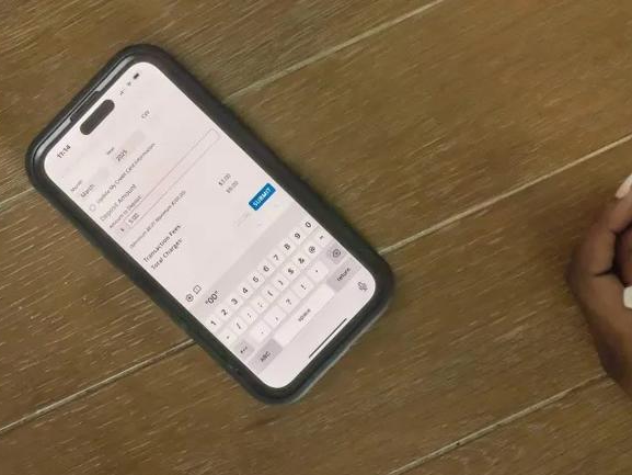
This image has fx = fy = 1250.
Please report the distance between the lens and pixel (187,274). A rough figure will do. 518 mm
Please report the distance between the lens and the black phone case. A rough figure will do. 513 mm
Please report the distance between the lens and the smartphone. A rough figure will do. 517 mm
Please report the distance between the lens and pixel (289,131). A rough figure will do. 517 mm
